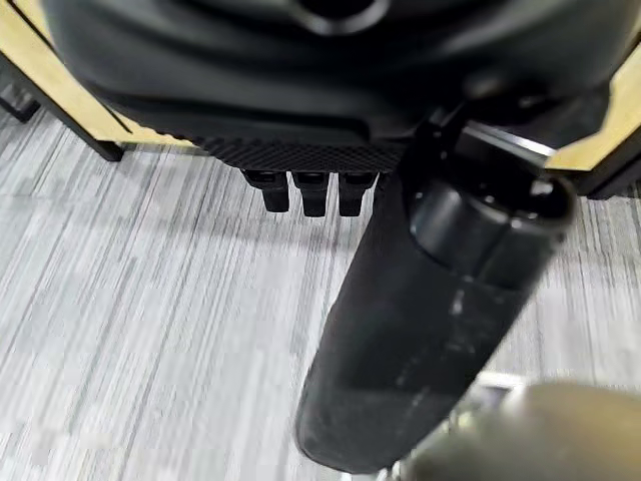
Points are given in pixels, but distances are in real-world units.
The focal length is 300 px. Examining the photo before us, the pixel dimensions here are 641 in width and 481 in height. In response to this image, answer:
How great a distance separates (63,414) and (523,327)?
2.943 feet

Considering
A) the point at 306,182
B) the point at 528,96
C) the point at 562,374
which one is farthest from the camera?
the point at 562,374

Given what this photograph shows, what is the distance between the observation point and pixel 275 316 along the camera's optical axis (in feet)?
2.040

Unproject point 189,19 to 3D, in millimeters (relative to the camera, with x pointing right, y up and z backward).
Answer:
(-20, 32, -41)

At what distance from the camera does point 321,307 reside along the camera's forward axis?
0.621 meters

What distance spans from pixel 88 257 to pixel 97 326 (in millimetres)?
184

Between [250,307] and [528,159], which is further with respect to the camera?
[250,307]

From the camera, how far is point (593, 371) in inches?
20.81

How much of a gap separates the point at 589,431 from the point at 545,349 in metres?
0.516

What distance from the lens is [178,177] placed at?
0.792 m

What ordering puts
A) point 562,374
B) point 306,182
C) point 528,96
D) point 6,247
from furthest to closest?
point 6,247 > point 562,374 > point 306,182 > point 528,96

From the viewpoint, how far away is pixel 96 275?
0.707 metres

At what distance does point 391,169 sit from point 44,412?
85.0 centimetres

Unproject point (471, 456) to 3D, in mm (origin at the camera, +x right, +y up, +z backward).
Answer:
(59, -89, -135)

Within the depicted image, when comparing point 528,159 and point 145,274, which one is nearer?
point 528,159

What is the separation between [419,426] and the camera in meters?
0.070

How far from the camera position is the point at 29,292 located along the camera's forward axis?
0.708 m

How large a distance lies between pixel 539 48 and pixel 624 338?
726 millimetres

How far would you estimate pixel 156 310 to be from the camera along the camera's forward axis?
65.4 centimetres

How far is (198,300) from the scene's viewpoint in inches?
25.72

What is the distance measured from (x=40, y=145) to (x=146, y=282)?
2.038ft

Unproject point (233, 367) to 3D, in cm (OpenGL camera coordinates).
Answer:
(-19.9, -21.9, -58.9)
